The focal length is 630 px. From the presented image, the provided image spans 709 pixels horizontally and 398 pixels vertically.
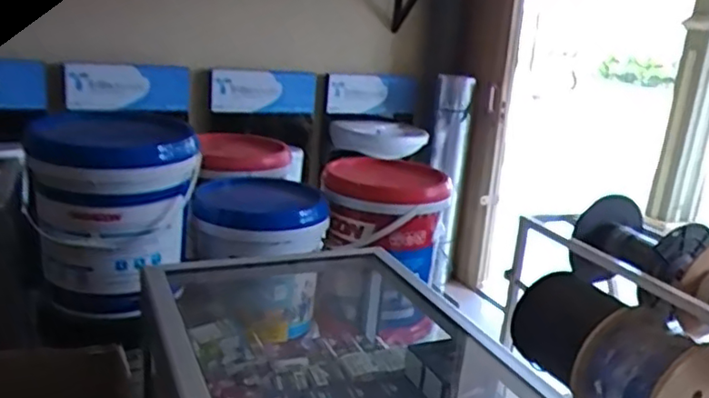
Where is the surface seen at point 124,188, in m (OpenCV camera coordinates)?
(-0.411, -0.019, 1.120)

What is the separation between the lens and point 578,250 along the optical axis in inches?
78.55

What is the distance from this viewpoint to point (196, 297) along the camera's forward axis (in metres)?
1.257

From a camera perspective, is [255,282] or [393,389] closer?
[393,389]

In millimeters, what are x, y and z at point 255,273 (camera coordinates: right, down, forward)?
(-159, 121, 1009)

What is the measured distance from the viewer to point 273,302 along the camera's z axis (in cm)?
142.8

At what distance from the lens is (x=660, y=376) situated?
4.911 feet

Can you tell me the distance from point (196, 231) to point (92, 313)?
0.828ft

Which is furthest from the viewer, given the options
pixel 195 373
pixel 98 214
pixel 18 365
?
pixel 98 214

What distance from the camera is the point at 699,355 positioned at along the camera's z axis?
59.62 inches

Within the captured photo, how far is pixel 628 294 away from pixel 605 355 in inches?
28.83

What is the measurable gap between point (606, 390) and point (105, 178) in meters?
1.322

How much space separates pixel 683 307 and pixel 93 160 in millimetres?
1569

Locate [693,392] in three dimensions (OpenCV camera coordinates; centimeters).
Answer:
(83.2, 47.4, 153.6)

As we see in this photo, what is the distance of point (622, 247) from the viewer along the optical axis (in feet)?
6.356

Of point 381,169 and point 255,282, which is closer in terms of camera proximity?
point 255,282

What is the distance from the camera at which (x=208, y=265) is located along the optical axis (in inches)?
38.20

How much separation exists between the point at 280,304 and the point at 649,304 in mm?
1110

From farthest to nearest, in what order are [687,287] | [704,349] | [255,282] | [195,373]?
1. [687,287]
2. [704,349]
3. [255,282]
4. [195,373]

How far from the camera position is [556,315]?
2.010m

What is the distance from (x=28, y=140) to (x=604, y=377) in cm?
146.2

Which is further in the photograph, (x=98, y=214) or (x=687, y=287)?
(x=687, y=287)

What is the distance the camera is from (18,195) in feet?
3.988
